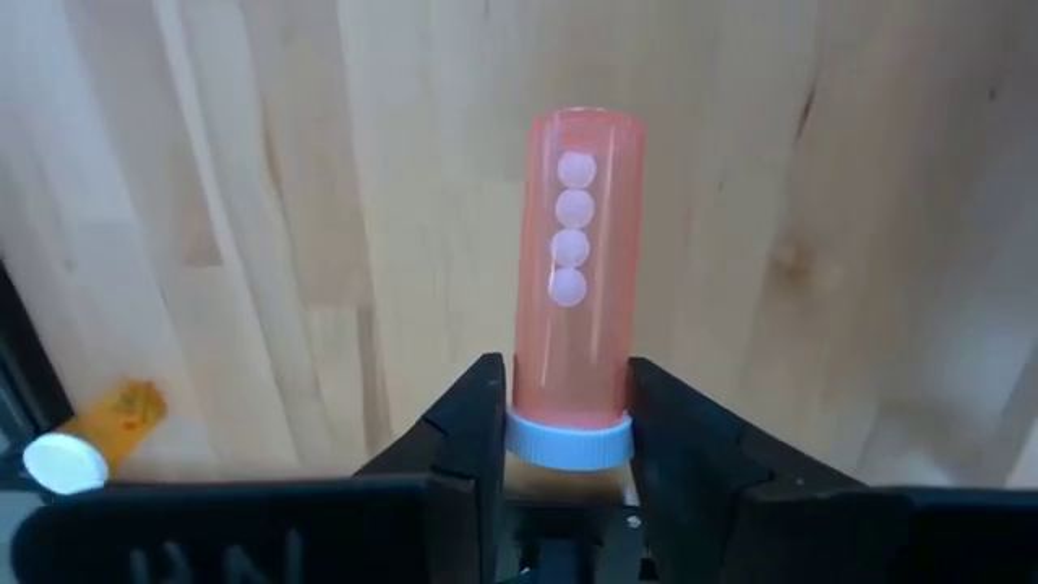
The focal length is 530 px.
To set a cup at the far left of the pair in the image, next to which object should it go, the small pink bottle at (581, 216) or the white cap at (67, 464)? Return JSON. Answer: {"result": "the white cap"}
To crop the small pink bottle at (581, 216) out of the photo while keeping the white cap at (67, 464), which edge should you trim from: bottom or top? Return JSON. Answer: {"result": "top"}
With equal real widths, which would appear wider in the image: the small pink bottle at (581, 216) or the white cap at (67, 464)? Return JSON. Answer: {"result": "the small pink bottle"}
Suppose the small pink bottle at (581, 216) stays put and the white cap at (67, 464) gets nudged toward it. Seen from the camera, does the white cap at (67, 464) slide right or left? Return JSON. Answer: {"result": "right"}
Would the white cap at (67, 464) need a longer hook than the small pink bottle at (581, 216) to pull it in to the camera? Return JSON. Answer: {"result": "yes"}
